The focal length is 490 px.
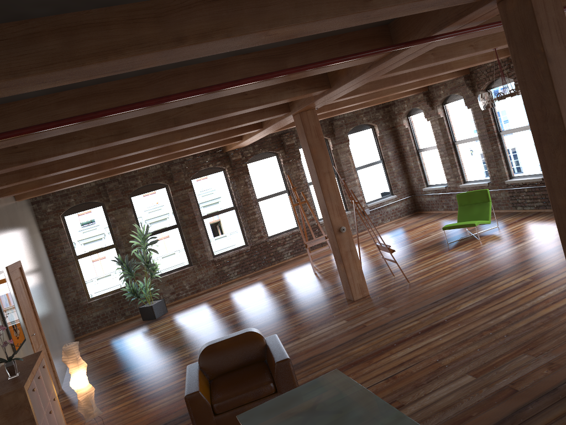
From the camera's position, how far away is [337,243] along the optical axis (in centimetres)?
768

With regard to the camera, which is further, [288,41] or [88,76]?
[288,41]

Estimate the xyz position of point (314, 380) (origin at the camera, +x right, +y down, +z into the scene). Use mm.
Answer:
(268, 1602, 4121)

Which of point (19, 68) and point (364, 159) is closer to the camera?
point (19, 68)

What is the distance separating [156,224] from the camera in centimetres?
1165

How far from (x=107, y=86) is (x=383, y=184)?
1075 centimetres

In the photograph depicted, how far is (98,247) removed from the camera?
1120 cm

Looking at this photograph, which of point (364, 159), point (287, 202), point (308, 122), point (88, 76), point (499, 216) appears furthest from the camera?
point (364, 159)

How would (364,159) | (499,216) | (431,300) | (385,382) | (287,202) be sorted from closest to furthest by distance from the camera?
(385,382), (431,300), (499,216), (287,202), (364,159)

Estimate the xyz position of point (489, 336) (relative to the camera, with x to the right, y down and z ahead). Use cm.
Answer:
(220, 156, 521)

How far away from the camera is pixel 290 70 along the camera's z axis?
3.68 metres

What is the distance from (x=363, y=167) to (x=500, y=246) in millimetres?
5630

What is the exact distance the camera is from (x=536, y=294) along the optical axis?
593 centimetres

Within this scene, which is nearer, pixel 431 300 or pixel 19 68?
pixel 19 68

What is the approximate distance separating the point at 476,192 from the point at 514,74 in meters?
2.37

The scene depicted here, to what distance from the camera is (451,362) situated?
4.92m

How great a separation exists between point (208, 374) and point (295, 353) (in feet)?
4.85

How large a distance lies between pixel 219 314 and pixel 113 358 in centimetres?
200

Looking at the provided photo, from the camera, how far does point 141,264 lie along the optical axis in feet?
34.4

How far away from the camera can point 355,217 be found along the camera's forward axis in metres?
7.98

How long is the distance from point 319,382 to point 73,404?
14.8 ft

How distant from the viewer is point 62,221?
10.9 metres

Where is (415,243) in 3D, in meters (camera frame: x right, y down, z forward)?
(2.80, 1.13, 10.37)
